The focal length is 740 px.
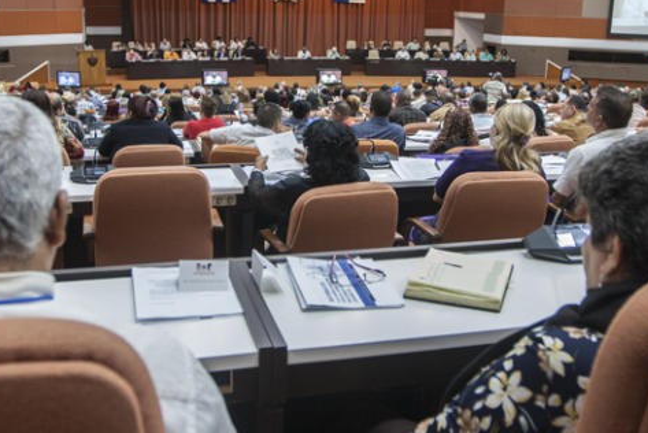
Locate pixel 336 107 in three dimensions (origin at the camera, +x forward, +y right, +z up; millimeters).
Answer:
(5801, 97, 861)

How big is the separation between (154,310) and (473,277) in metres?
0.91

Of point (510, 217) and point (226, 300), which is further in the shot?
point (510, 217)

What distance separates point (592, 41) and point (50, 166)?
18923 millimetres

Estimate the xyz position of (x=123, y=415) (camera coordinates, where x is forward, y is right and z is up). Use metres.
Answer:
(0.79, -0.21, -0.21)

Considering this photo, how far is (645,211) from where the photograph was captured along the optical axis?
1.24m

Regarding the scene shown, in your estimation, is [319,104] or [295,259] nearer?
[295,259]

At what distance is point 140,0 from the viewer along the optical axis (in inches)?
694

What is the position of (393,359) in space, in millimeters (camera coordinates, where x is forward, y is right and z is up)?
(1849, 171, -351)

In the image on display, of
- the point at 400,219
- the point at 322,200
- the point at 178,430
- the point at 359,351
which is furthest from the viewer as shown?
the point at 400,219

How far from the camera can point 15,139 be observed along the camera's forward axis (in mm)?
1085

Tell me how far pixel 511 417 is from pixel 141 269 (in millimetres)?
1380

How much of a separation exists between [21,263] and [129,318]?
2.83 ft

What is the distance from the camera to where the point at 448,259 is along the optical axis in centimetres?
232

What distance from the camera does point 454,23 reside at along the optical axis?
20710 mm

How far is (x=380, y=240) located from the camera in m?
3.15

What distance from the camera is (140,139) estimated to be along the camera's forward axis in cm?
491

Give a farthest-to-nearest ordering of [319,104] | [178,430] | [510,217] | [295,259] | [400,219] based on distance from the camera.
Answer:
[319,104] → [400,219] → [510,217] → [295,259] → [178,430]

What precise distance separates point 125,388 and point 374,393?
1.85 meters

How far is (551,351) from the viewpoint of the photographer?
3.85 feet

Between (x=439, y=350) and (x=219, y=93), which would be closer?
(x=439, y=350)

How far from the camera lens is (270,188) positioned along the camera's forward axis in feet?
11.2

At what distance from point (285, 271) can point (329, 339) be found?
0.50m
